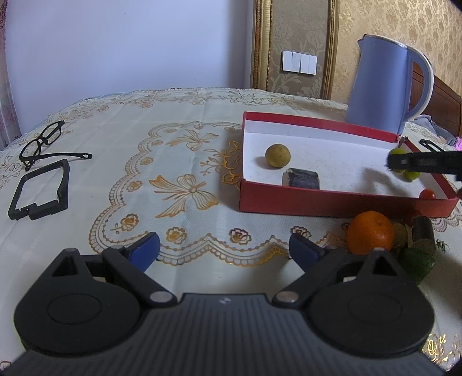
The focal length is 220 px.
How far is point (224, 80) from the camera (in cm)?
85.7
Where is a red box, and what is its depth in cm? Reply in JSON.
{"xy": [317, 200], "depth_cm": 17.0}
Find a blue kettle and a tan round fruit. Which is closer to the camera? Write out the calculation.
Blue kettle: at (384, 84), depth ~ 31.3 cm
Tan round fruit: at (277, 155), depth ~ 23.4 cm
Depths: 23.4 < 31.3
Answer: tan round fruit
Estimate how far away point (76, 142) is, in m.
0.31
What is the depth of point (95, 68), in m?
0.71
